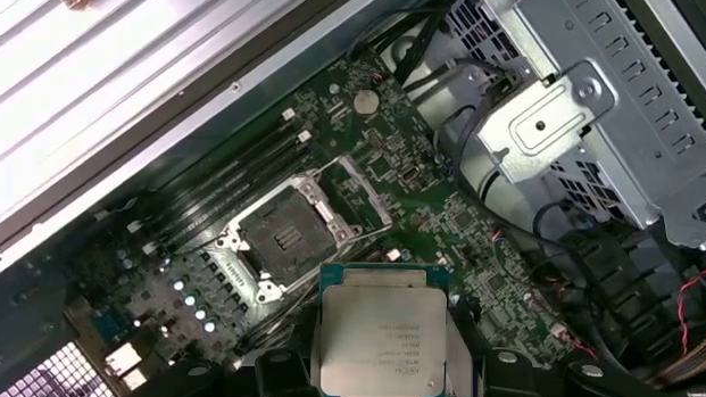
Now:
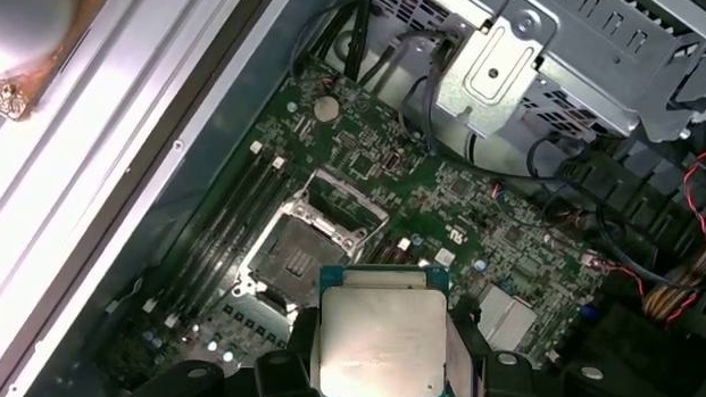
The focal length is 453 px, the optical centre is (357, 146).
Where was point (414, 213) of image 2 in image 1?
[412, 229]
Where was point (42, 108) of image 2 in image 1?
[98, 5]
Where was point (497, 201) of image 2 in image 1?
[494, 246]
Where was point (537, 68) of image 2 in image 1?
[581, 136]
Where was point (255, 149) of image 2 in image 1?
[286, 116]
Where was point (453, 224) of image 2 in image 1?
[444, 252]
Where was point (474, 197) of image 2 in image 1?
[473, 234]
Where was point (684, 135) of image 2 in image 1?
[703, 248]
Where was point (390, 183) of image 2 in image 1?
[399, 193]
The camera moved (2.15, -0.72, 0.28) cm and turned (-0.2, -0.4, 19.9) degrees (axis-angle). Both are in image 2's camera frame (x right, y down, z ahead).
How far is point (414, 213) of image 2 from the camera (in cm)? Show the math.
In image 1: (412, 229)
Lens distortion: small
Without the rotation = (412, 229) rotated by (0.2, 0.4, -19.9) degrees = (440, 203)
Shift in x = 440 - 414 = 26 px
Pixels from centre = 440 - 357 = 83 px
Depth = (focal length · move right - pixels from centre · move ahead) / shift = (453 · 2.15 - 83 · 0.28) / 26 = (973.95 - 23.24) / 26 = 950.71 / 26 = 36.6 cm
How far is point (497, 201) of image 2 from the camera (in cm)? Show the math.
In image 1: (494, 246)
Lens distortion: small
Without the rotation = (494, 246) rotated by (0.2, 0.4, -19.9) degrees = (523, 191)
Shift in x = 523 - 497 = 26 px
Pixels from centre = 523 - 357 = 166 px
Depth = (focal length · move right - pixels from centre · move ahead) / shift = (453 · 2.15 - 166 · 0.28) / 26 = (973.95 - 46.48) / 26 = 927.47 / 26 = 35.7 cm
